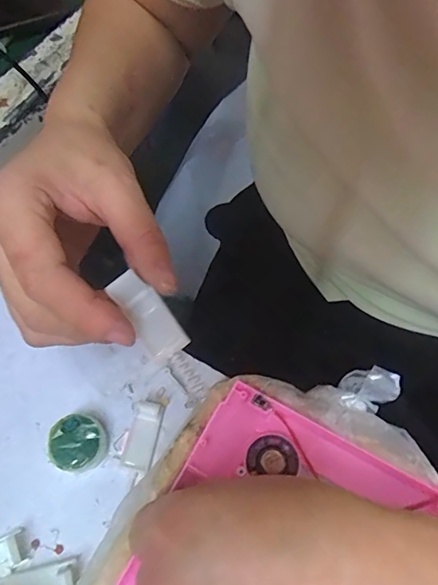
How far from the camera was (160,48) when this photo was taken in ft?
1.116

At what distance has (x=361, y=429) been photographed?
260 mm

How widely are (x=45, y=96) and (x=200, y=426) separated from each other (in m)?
0.339

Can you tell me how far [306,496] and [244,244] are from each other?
0.381 meters

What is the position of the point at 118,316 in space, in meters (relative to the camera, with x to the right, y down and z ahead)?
(-0.041, 0.010, 0.189)

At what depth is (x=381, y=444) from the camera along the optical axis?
0.838ft

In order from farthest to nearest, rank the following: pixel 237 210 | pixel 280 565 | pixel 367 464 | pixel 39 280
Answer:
pixel 237 210, pixel 367 464, pixel 39 280, pixel 280 565

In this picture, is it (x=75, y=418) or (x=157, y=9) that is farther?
(x=157, y=9)

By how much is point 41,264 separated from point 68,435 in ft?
0.455

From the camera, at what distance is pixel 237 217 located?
52.6 centimetres

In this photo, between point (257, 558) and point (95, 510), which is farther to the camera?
point (95, 510)

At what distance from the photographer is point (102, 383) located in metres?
0.310

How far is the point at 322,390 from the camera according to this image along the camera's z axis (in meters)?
0.284

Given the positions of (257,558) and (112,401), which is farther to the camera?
(112,401)

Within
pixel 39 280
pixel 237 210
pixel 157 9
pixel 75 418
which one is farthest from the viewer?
pixel 237 210

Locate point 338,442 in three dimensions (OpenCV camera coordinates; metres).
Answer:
(0.068, 0.085, 0.262)

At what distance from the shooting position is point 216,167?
2.463ft

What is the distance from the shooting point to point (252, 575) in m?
0.154

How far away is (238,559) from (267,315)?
38.3 centimetres

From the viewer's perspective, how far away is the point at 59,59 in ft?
1.448

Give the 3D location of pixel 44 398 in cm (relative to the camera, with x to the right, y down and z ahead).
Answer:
(-11.5, 7.0, 30.7)

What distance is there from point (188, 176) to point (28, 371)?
22.55 inches
